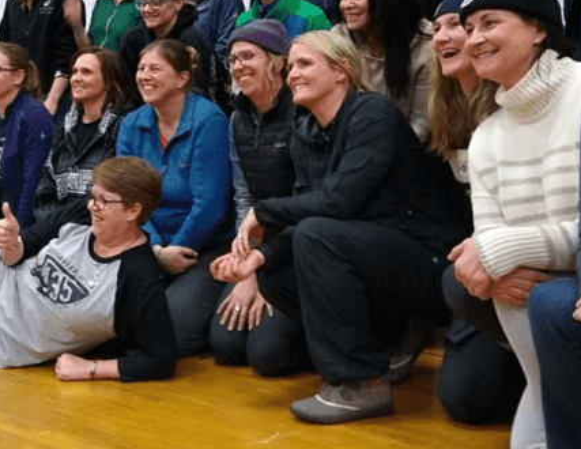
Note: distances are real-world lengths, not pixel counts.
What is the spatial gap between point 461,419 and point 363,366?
290 millimetres

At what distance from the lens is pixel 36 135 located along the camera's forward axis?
396 centimetres

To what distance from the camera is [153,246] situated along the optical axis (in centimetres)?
349

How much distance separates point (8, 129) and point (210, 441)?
193 cm

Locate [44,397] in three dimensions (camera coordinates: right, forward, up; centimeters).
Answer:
(-72, 292, -51)

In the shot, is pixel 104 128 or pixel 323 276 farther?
pixel 104 128

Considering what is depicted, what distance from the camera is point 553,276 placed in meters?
2.14

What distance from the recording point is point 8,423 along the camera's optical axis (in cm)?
269

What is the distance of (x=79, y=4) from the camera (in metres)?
4.72

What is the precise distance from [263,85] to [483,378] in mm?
1221

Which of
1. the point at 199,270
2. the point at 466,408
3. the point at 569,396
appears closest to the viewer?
the point at 569,396

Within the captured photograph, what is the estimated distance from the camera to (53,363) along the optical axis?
3.28 metres

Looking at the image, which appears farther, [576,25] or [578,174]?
[576,25]

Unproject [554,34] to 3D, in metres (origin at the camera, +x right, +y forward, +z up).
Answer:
(0.58, 2.18, 0.42)

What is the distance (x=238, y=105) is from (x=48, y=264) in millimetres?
835

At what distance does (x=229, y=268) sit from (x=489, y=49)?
105cm

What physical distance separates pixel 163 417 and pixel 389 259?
0.76 metres

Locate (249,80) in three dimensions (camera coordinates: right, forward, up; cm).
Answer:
(-13, 323, 47)

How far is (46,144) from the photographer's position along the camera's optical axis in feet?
13.1

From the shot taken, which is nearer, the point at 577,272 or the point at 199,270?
the point at 577,272

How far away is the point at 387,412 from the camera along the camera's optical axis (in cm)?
277

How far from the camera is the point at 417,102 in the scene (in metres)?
3.07

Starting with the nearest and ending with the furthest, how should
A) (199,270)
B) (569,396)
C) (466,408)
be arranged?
(569,396) → (466,408) → (199,270)
